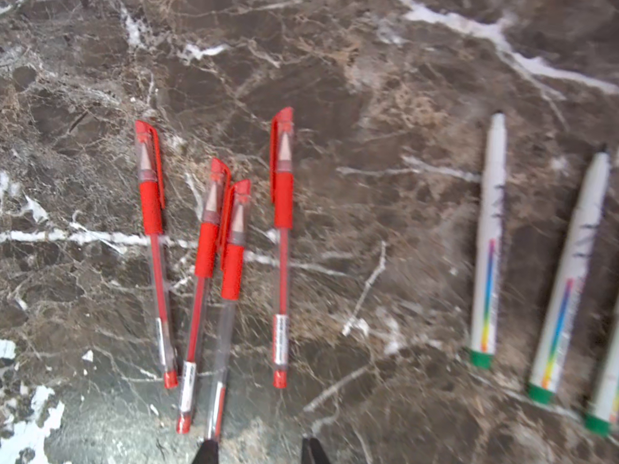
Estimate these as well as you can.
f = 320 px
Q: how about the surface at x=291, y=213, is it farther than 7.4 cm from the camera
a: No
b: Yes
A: b: Yes
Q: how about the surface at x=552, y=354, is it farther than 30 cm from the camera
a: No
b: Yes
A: a: No
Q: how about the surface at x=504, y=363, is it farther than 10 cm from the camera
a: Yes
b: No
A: a: Yes
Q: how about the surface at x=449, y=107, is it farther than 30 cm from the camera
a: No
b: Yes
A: a: No
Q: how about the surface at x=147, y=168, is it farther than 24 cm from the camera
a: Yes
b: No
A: b: No
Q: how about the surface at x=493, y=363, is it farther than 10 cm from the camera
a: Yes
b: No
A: a: Yes
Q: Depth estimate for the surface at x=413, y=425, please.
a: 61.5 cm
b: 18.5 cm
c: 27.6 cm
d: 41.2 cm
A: b: 18.5 cm
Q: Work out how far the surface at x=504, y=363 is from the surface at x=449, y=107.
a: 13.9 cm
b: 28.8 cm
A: a: 13.9 cm
